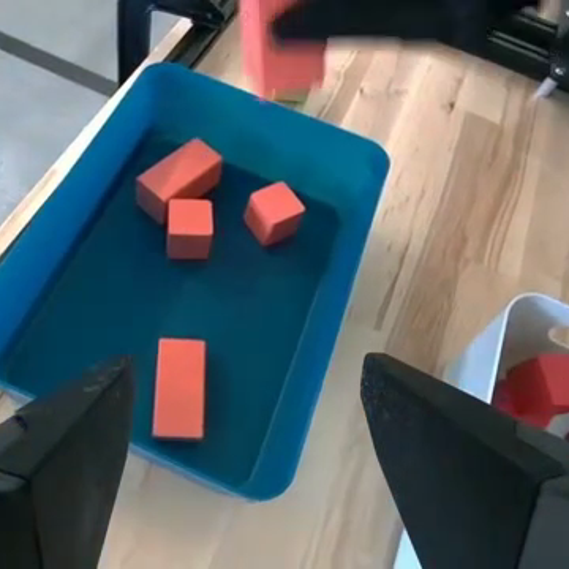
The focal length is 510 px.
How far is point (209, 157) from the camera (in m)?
0.374
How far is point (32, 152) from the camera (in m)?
1.450
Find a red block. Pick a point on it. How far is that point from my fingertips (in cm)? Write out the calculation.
Where the fingertips would meet: at (259, 378), depth ~ 11.0 cm
Red block: at (550, 388), depth ~ 28.5 cm
Ahead = object depth - fingertip depth = 28.5 - 11.0 = 17.5 cm
Right of the fingertips ~ 18.0 cm
Down from the fingertips ~ 3.6 cm
Total distance = sqrt(ahead**2 + right**2 + down**2) = sqrt(17.5**2 + 18.0**2 + 3.6**2) = 25.4 cm
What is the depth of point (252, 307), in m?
0.356
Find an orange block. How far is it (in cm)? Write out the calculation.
Pixel: (179, 405)
Opposite edges: (178, 438), (180, 338)
Size in pixels = sqrt((180 - 178)**2 + (438 - 338)**2) = 100 px
Real size ~ 6.0 cm
Depth = focal length * real size / size in pixels = 510 * 6.0 / 100 = 30.6 cm
